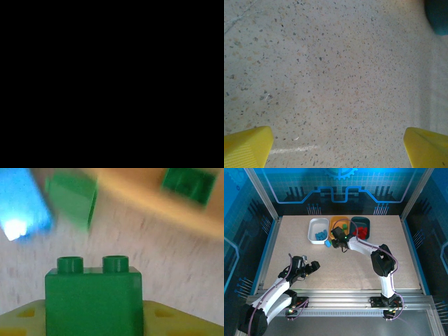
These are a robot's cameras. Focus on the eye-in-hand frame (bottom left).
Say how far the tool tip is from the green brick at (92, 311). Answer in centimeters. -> It measures 1.6 centimeters.
